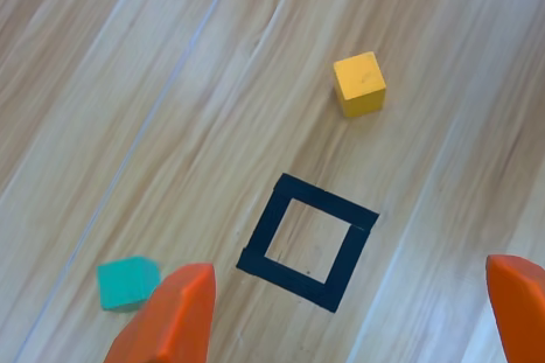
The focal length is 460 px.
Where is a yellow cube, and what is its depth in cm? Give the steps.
Position in the image: (360, 81)
Edges: (351, 57), (368, 113)
Apparent span = √((368 − 351)² + (113 − 57)²) = 59 px
Real span ≈ 5.3 cm
Depth = focal length × real span / apparent span = 460 × 5.3 / 59 = 41.3 cm
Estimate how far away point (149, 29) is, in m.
0.490
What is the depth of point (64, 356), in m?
0.431
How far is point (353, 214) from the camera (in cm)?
43.6
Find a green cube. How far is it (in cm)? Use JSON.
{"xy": [128, 281], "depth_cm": 39.7}
